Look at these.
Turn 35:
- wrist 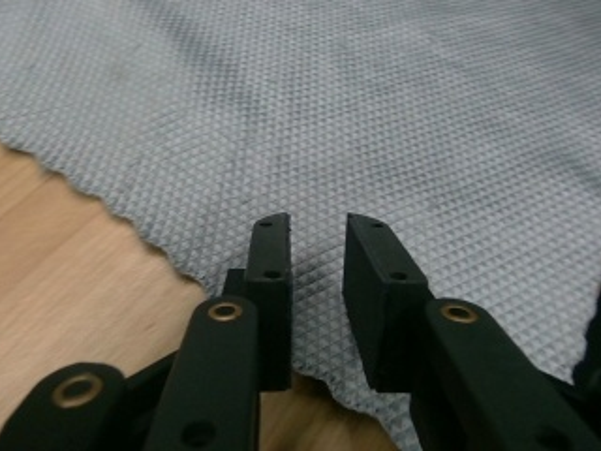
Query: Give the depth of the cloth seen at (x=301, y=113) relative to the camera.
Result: ~18.1 cm
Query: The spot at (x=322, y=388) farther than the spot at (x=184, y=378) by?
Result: ~5.9 cm
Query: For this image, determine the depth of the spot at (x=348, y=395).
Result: ~10.7 cm
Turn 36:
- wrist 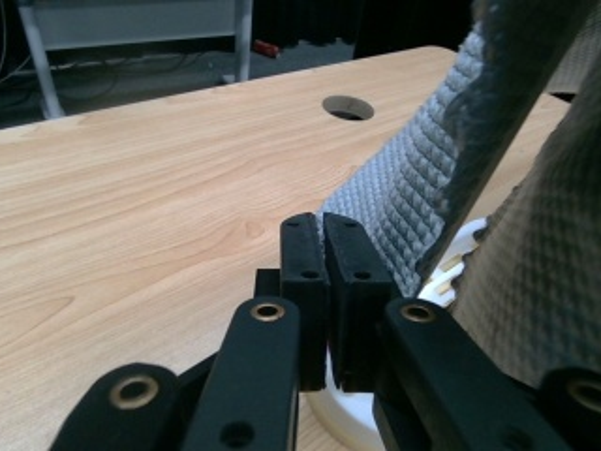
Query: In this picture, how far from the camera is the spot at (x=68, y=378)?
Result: ~16.7 cm
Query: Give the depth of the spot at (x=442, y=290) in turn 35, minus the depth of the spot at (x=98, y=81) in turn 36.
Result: -149.8 cm
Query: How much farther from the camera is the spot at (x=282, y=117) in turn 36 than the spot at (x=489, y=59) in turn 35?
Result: 14.0 cm
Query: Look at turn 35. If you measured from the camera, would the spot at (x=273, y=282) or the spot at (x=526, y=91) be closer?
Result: the spot at (x=273, y=282)
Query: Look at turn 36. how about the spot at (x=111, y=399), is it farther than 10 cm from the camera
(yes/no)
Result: no
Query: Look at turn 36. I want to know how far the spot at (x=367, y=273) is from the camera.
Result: ~8.1 cm
